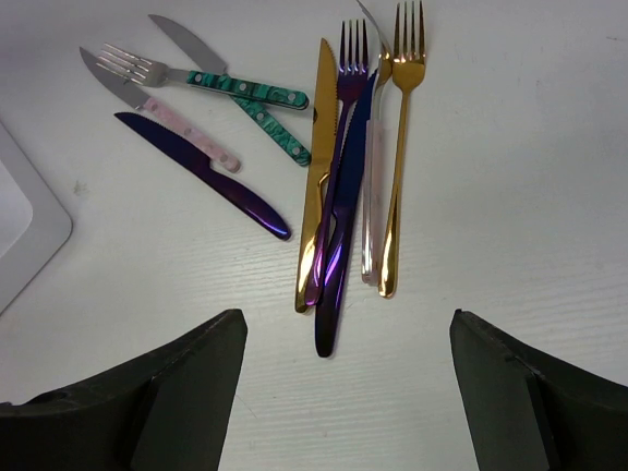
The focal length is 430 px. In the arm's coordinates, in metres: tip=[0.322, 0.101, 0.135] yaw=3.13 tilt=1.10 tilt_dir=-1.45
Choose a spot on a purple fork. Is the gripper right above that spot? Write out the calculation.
Purple fork: at (352, 79)
Going straight down, the gripper lands at: (404, 337)
Gap right in the picture ≈ -0.031 m
Gap up in the picture ≈ 0.190 m
Picture right, in the arm's axes = (cos(yaw), sin(yaw)) = (cos(3.13), sin(3.13)) = (-1.000, 0.012)
Picture up, in the arm's axes = (-sin(yaw), cos(yaw)) = (-0.012, -1.000)
Move = gap right × picture right + gap up × picture up = -0.031 × (-1.000, 0.012) + 0.190 × (-0.012, -1.000) = (0.029, -0.190) m
Target = tip + move = (0.322, 0.101) + (0.029, -0.190) = (0.351, -0.089) m
Distance to move = √(0.029² + (-0.190)²) = 0.192 m
Lined up (within 0.02 m)? 0.192 ≥ 0.02, so no
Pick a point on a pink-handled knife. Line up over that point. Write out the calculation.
Pink-handled knife: at (122, 87)
Going straight down, the gripper lands at: (404, 337)
Gap right in the picture ≈ -0.248 m
Gap up in the picture ≈ 0.227 m
Picture right, in the arm's axes = (cos(yaw), sin(yaw)) = (cos(3.13), sin(3.13)) = (-1.000, 0.012)
Picture up, in the arm's axes = (-sin(yaw), cos(yaw)) = (-0.012, -1.000)
Move = gap right × picture right + gap up × picture up = -0.248 × (-1.000, 0.012) + 0.227 × (-0.012, -1.000) = (0.245, -0.230) m
Target = tip + move = (0.322, 0.101) + (0.245, -0.230) = (0.567, -0.129) m
Distance to move = √(0.245² + (-0.230)²) = 0.336 m
Already lined up (within 0.02 m)? 0.336 ≥ 0.02, so no
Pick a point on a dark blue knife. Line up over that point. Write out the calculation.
Dark blue knife: at (194, 160)
Going straight down, the gripper lands at: (404, 337)
Gap right in the picture ≈ -0.164 m
Gap up in the picture ≈ 0.142 m
Picture right, in the arm's axes = (cos(yaw), sin(yaw)) = (cos(3.13), sin(3.13)) = (-1.000, 0.012)
Picture up, in the arm's axes = (-sin(yaw), cos(yaw)) = (-0.012, -1.000)
Move = gap right × picture right + gap up × picture up = -0.164 × (-1.000, 0.012) + 0.142 × (-0.012, -1.000) = (0.162, -0.144) m
Target = tip + move = (0.322, 0.101) + (0.162, -0.144) = (0.484, -0.043) m
Distance to move = √(0.162² + (-0.144)²) = 0.217 m
Already lined up (within 0.02 m)? 0.217 ≥ 0.02, so no
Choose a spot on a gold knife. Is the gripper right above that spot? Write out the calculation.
Gold knife: at (325, 87)
Going straight down, the gripper lands at: (404, 337)
Gap right in the picture ≈ -0.053 m
Gap up in the picture ≈ 0.187 m
Picture right, in the arm's axes = (cos(yaw), sin(yaw)) = (cos(3.13), sin(3.13)) = (-1.000, 0.012)
Picture up, in the arm's axes = (-sin(yaw), cos(yaw)) = (-0.012, -1.000)
Move = gap right × picture right + gap up × picture up = -0.053 × (-1.000, 0.012) + 0.187 × (-0.012, -1.000) = (0.051, -0.188) m
Target = tip + move = (0.322, 0.101) + (0.051, -0.188) = (0.373, -0.087) m
Distance to move = √(0.051² + (-0.188)²) = 0.195 m
Lined up (within 0.02 m)? 0.195 ≥ 0.02, so no
